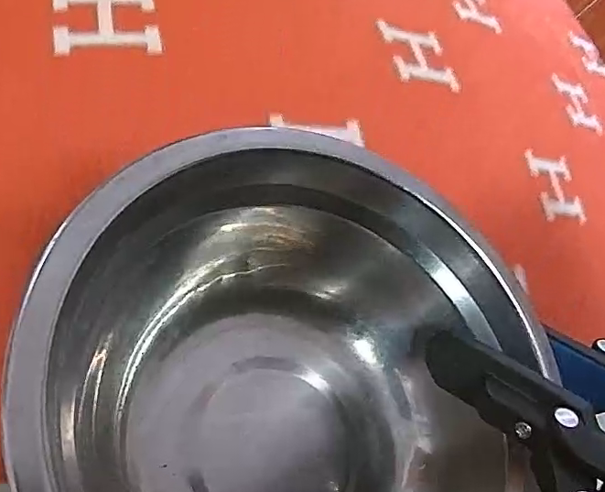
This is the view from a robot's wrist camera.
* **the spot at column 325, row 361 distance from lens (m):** 0.17
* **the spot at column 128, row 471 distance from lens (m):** 0.13
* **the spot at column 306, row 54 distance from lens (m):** 0.27
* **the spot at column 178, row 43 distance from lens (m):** 0.23
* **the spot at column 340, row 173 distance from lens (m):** 0.16
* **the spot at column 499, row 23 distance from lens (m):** 0.39
